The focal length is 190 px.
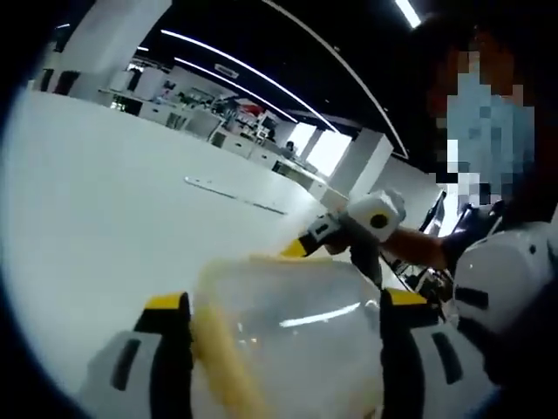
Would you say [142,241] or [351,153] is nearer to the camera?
[142,241]

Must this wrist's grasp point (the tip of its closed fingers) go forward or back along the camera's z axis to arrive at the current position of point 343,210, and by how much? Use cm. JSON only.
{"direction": "forward", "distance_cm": 12.4}

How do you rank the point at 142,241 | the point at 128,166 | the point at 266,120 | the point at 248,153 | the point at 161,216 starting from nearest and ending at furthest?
the point at 142,241, the point at 161,216, the point at 128,166, the point at 248,153, the point at 266,120

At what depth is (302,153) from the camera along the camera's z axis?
18.367ft

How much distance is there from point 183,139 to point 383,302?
0.898 meters

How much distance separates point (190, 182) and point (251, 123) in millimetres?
5437

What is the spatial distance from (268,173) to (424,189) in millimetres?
4955

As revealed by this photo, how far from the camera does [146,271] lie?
14.2 centimetres

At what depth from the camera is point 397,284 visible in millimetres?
505

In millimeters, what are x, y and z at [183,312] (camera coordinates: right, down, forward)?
(-54, 56, 78)

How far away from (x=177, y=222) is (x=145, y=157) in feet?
0.849

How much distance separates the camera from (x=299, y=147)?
219.43 inches

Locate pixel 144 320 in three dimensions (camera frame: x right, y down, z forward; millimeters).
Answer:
(-73, 59, 63)

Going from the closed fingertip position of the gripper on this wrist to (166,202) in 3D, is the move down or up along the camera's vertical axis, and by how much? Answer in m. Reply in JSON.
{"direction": "up", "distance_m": 0.063}

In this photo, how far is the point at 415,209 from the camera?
4.034m

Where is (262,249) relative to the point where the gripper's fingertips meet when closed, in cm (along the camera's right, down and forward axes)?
(-3.1, 1.9, 18.9)

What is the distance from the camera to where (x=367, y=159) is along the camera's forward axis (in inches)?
160.59

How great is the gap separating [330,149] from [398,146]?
7.216 feet

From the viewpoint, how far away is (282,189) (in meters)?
0.820

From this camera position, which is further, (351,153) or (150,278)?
(351,153)

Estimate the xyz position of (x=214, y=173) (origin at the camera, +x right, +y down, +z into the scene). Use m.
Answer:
(-0.208, -0.110, 0.526)

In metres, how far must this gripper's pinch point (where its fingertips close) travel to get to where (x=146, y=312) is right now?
0.092

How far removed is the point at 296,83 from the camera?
12.605 feet

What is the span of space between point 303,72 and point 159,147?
13.091 ft

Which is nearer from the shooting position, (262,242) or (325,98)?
(262,242)

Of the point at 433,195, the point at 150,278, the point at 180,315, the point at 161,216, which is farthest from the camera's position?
the point at 433,195

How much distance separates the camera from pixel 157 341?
5.0 cm
